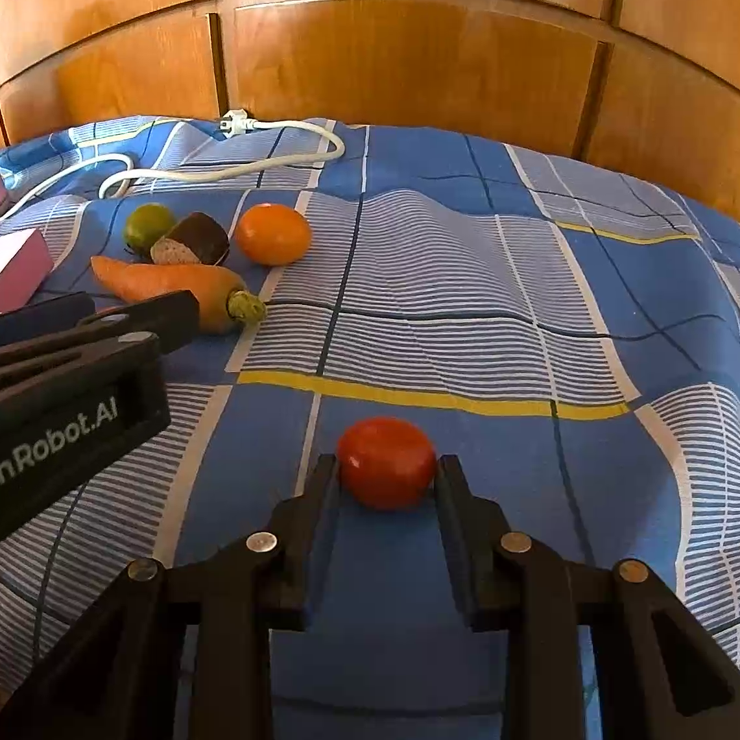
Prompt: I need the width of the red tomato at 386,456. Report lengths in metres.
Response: About 0.029 metres.

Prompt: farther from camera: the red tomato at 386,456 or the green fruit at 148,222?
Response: The green fruit.

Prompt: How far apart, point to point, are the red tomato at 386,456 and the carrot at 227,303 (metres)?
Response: About 0.095 metres.

